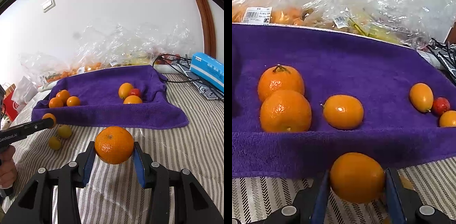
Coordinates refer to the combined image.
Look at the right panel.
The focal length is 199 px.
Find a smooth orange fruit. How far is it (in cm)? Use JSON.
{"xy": [343, 112], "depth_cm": 17.1}
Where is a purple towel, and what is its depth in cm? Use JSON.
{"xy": [328, 150], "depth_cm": 13.6}
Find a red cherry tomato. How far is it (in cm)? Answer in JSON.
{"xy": [441, 105], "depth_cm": 24.5}
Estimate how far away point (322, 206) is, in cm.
9.3
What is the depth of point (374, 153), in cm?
15.6
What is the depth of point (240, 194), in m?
0.115
